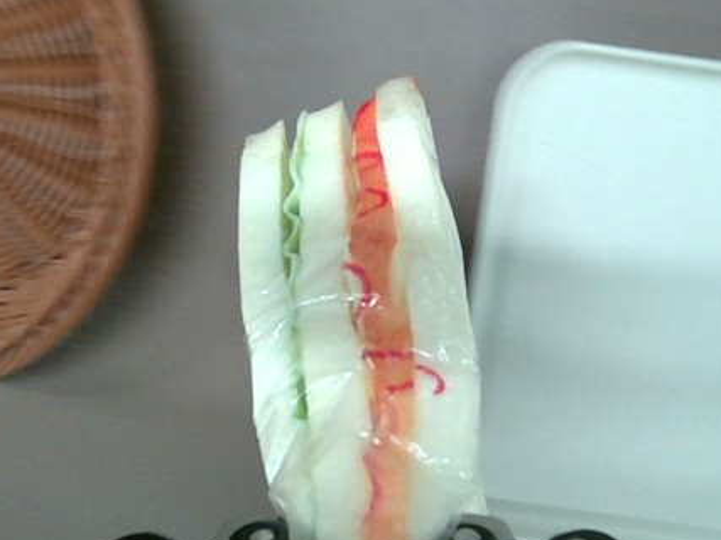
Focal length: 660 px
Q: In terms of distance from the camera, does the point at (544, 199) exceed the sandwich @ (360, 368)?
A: yep
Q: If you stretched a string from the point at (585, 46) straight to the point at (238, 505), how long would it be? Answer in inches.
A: 12.3
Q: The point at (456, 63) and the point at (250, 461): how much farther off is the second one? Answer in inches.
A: 2.6
